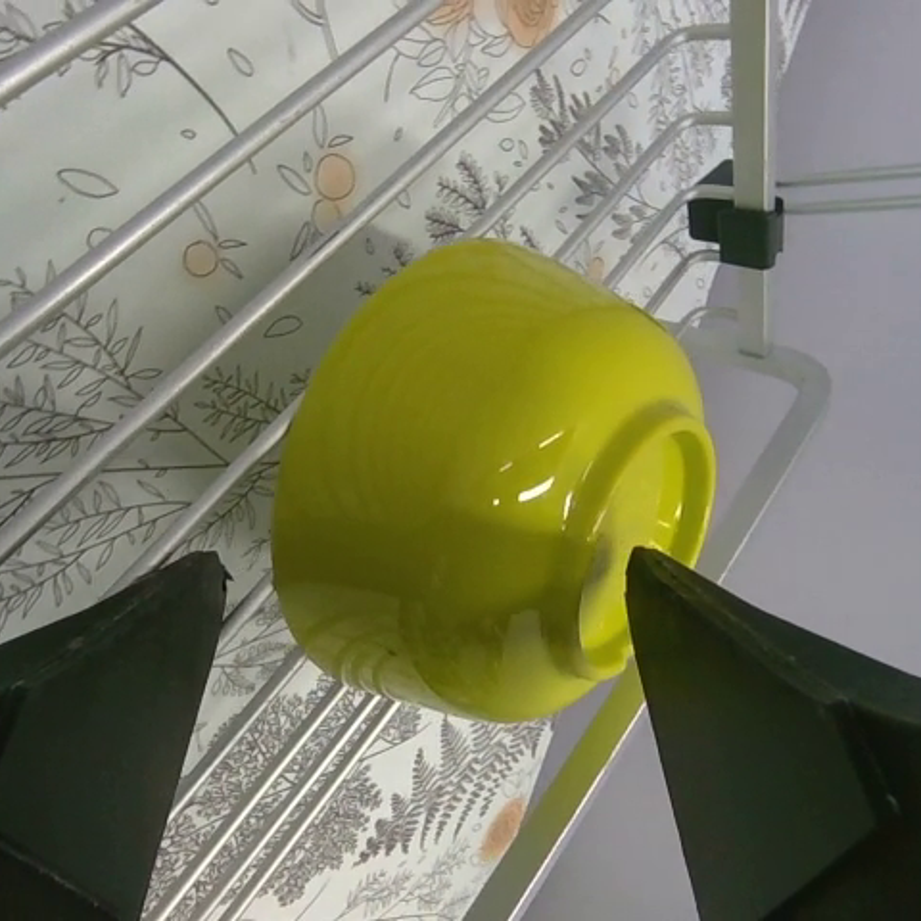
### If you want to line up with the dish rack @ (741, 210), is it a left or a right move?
Right, I think.

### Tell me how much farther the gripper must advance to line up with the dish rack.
It's 11.9 cm.

